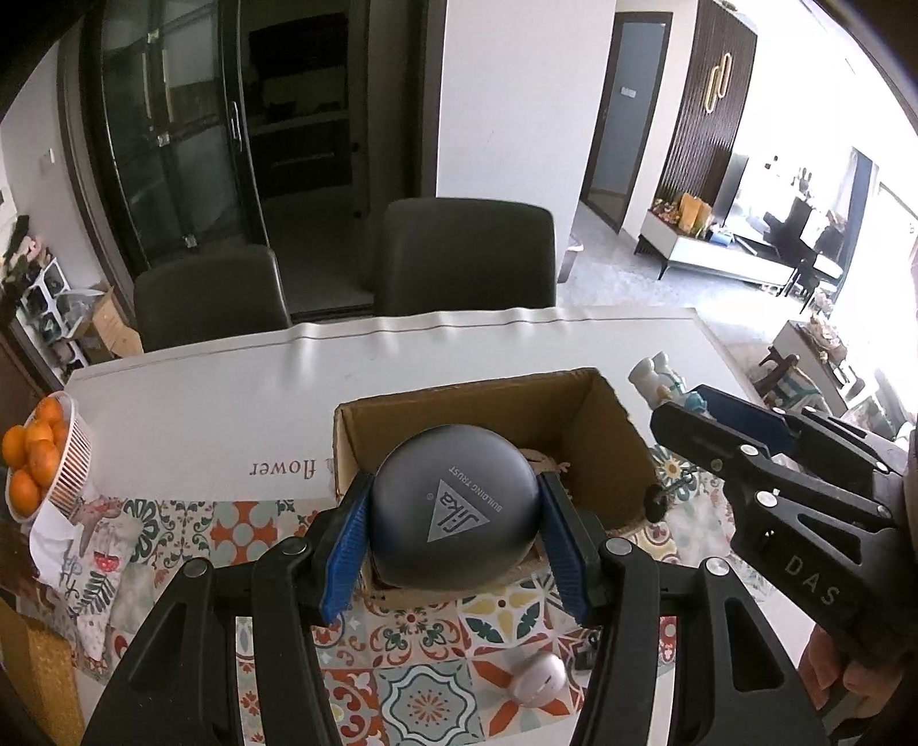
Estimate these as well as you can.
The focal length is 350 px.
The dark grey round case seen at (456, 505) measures five centimetres across.
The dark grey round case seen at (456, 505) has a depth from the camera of ten centimetres.
